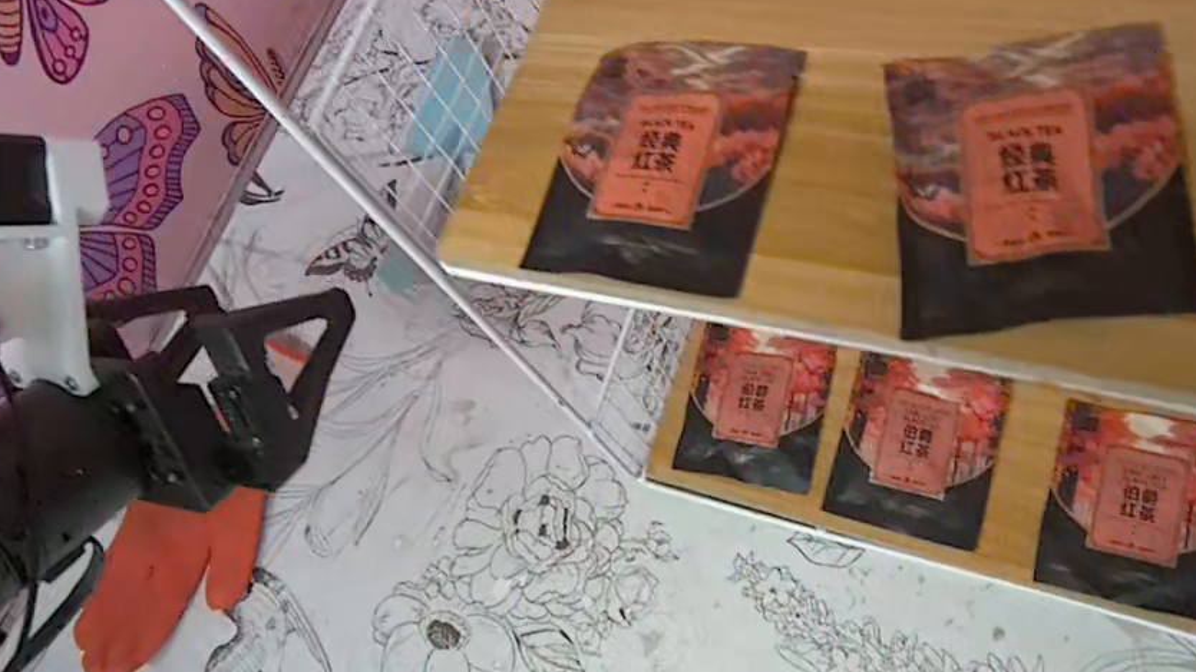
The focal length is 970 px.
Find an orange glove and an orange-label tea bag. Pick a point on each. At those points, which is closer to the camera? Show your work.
Orange glove: at (167, 550), depth: about 64.6 cm
Orange-label tea bag: at (1027, 138), depth: about 28.6 cm
Depths: 28.6 < 64.6
Closer: orange-label tea bag
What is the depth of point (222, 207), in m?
0.84
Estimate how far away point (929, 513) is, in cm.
49.1
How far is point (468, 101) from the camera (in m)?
0.73
